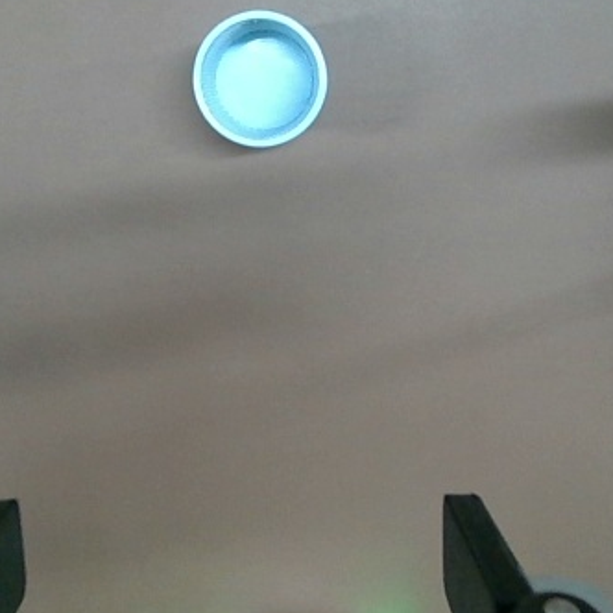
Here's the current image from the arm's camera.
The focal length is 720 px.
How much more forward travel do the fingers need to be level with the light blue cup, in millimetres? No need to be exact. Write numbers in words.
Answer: Four hundred six millimetres
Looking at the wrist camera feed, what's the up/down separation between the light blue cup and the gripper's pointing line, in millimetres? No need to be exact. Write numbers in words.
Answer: Up one hundred fifty-four millimetres
